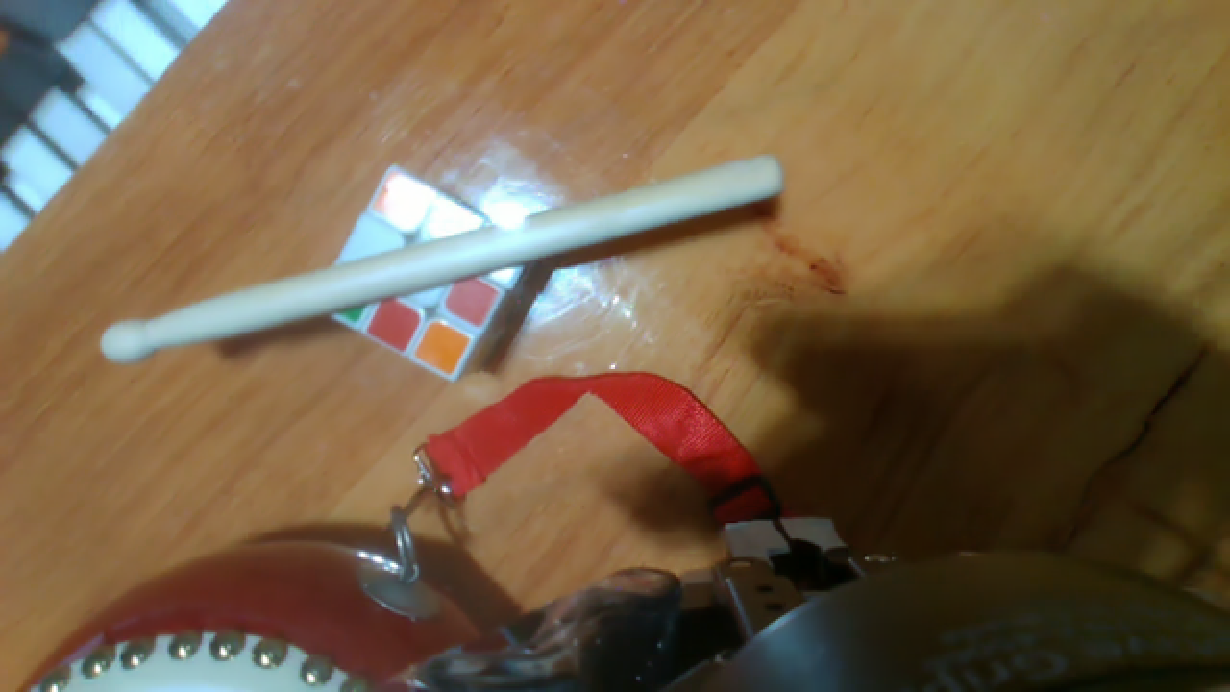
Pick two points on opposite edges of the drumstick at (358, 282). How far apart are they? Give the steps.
Actual size ~ 22.5 cm
Edge pixels: (102, 349), (781, 173)
Apparent size = sqrt((781 - 102)**2 + (349 - 173)**2) = 701 px
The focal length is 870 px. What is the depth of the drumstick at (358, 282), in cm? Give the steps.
Depth = focal length * actual size / apparent size = 870 * 22.5 / 701 = 27.9 cm
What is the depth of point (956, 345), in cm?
35.0
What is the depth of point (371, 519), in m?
0.355
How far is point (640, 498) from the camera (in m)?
0.354
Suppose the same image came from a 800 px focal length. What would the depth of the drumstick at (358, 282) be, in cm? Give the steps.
Depth = focal length * actual size / apparent size = 800 * 22.5 / 701 = 25.7 cm
